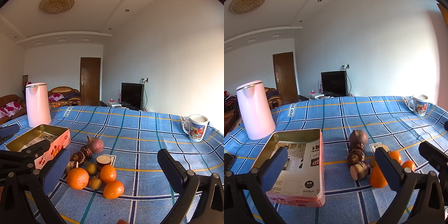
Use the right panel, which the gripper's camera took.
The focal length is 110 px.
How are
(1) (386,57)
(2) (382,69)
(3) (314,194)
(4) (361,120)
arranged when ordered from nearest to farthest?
(3) (314,194) → (4) (361,120) → (1) (386,57) → (2) (382,69)

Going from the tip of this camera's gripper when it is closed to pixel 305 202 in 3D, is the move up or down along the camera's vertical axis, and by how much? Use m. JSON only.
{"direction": "down", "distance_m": 0.097}

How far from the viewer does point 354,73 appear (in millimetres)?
1724

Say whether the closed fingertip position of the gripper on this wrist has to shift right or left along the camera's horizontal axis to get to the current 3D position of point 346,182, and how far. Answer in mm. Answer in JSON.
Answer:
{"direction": "right", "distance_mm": 30}

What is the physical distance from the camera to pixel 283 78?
3840mm

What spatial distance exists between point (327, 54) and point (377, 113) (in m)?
2.150

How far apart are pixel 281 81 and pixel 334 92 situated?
9.777 feet

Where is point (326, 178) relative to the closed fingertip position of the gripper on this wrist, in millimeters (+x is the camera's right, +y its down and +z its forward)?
(-11, 96, 58)

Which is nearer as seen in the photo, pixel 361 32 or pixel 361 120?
pixel 361 120

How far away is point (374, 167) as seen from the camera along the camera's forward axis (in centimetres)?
16.2

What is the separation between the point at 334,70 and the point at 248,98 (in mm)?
2051

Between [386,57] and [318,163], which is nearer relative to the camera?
[318,163]

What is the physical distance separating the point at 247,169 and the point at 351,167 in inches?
10.68

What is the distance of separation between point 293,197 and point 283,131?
8.50 inches

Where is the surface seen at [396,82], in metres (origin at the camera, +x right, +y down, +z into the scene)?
(0.797, -0.391, 1.184)

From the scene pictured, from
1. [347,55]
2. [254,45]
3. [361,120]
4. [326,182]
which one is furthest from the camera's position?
[254,45]

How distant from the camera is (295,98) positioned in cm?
439.8

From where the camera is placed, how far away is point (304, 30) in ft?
8.741

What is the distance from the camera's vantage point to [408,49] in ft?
2.886

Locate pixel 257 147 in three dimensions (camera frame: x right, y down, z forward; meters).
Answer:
(-0.260, 0.115, 0.267)

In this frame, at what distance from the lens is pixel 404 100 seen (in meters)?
0.517

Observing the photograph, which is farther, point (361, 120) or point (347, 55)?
point (347, 55)

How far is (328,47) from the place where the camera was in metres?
2.021

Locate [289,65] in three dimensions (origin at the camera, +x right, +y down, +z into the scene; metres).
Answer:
(-1.946, -1.991, 3.844)

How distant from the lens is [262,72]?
316.9cm

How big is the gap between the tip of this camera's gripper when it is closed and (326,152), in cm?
15.2

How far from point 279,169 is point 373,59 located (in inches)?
63.84
